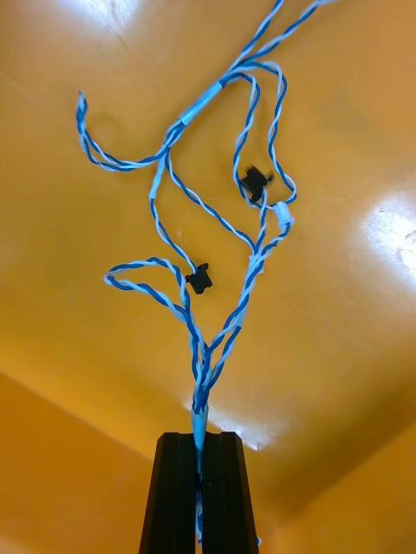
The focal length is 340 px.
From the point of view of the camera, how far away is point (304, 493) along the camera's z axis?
208mm

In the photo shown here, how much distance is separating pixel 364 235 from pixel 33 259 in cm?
15.3

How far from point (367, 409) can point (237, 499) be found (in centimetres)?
13.4

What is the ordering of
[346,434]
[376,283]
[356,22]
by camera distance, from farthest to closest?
[346,434], [376,283], [356,22]

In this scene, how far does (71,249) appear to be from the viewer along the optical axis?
0.159 m

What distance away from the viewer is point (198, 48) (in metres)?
0.129

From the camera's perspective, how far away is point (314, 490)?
0.676ft

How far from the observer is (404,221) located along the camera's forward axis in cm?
14.8

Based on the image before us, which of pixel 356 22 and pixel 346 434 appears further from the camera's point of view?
pixel 346 434

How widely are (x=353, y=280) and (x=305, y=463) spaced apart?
0.380 feet

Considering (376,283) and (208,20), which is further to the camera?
(376,283)

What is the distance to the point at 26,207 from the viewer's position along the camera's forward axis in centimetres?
15.3

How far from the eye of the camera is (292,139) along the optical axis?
0.138m

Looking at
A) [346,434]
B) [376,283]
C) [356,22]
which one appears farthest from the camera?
[346,434]

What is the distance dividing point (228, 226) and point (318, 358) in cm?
8.3

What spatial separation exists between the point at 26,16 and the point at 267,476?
0.255 m

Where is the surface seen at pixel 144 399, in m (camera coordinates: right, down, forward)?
(-0.031, 0.068, 0.188)

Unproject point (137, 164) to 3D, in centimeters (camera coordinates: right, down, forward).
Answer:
(-2.6, -4.7, 14.3)

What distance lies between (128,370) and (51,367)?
4.2 cm

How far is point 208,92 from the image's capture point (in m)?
0.133

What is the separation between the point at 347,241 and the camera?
15.2 cm

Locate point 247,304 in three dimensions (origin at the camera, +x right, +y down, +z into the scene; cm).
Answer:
(2.2, 1.3, 16.4)

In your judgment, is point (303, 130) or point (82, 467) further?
point (82, 467)
